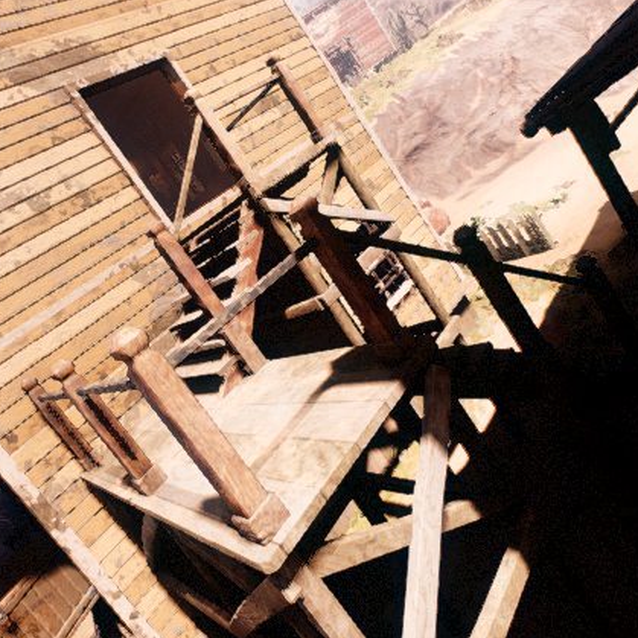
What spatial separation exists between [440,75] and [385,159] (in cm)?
1761

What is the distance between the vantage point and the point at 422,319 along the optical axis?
924 centimetres

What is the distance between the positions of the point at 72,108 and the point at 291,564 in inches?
235

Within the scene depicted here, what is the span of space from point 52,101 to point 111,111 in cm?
758

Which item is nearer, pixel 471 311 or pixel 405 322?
pixel 405 322

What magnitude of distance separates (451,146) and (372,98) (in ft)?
20.1

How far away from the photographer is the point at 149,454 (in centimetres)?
441

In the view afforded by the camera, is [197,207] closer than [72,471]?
No

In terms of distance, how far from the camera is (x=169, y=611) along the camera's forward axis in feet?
18.8

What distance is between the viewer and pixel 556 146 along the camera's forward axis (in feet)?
61.1

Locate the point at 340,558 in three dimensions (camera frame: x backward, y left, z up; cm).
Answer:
(-263, -9, -120)

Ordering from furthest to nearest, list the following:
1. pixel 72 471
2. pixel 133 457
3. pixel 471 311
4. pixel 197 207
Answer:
pixel 197 207
pixel 471 311
pixel 72 471
pixel 133 457

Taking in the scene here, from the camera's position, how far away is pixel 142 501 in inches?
142

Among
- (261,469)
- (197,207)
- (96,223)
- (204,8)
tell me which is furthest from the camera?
(197,207)

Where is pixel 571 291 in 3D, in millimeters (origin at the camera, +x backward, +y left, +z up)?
(-9353, -4511, 554)

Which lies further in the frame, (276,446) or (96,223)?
(96,223)

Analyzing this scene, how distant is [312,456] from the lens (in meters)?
2.78

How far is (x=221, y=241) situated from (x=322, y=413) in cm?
434

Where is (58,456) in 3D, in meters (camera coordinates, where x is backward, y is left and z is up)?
(-5.20, 2.86, -1.48)

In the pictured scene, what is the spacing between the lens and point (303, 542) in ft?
14.8

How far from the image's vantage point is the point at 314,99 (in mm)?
8511

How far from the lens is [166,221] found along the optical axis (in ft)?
20.5

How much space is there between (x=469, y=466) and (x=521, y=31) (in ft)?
78.2
